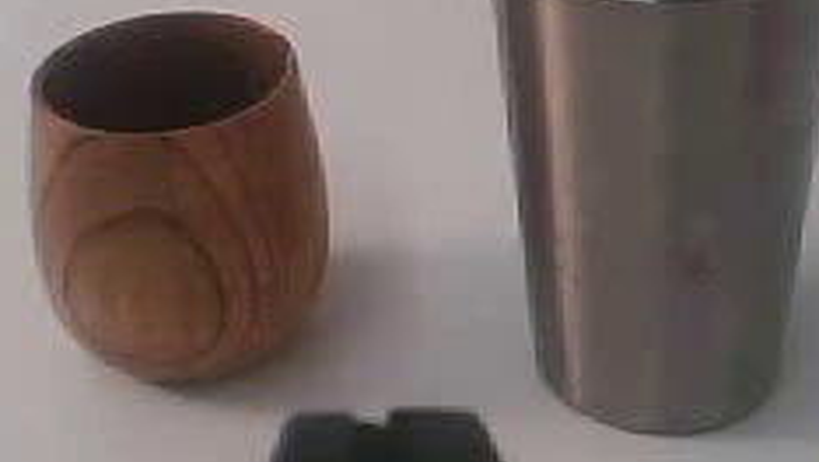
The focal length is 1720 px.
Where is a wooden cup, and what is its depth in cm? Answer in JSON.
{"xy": [173, 190], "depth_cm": 38.1}
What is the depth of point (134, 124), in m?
0.435
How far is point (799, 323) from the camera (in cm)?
43.1
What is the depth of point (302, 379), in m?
0.419
